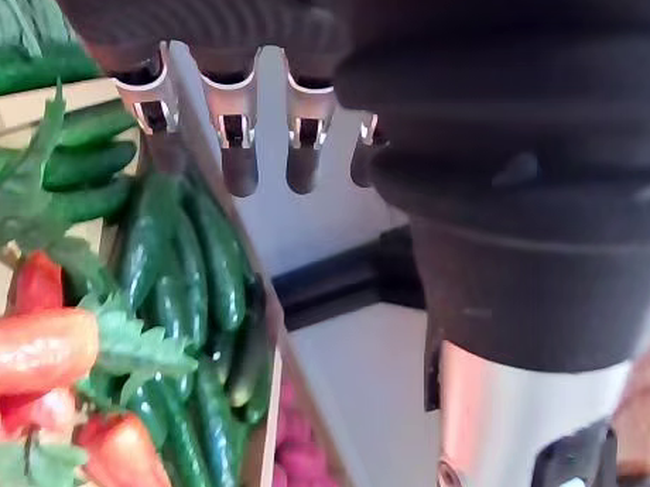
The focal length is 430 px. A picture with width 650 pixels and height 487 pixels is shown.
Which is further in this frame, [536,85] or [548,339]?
[548,339]

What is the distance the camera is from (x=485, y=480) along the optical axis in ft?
0.395

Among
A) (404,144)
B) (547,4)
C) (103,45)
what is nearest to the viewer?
(547,4)

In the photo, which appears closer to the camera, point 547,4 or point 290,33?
point 547,4

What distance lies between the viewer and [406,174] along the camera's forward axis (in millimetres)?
67

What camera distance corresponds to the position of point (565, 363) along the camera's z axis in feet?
0.265

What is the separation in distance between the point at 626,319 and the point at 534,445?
4.7 cm

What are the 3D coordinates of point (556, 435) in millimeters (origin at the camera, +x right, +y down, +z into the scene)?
(54, 45, 99)

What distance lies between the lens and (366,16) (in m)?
0.059

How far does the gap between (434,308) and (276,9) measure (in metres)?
0.064

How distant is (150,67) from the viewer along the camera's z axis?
11.6cm

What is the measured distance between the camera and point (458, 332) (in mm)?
88

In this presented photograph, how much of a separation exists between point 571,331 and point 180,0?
0.290ft

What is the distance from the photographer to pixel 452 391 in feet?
0.337

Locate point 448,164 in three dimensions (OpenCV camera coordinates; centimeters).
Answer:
(1.8, -1.2, 6.3)

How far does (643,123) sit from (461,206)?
24 mm

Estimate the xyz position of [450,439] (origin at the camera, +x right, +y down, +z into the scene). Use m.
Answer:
(0.035, 0.055, 0.117)

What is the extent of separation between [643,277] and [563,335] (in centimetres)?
1.6

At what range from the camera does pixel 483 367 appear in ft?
0.295

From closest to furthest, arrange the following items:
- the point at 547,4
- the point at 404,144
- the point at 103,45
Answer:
1. the point at 547,4
2. the point at 404,144
3. the point at 103,45

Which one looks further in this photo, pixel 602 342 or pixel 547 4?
pixel 602 342

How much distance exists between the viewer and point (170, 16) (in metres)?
0.078
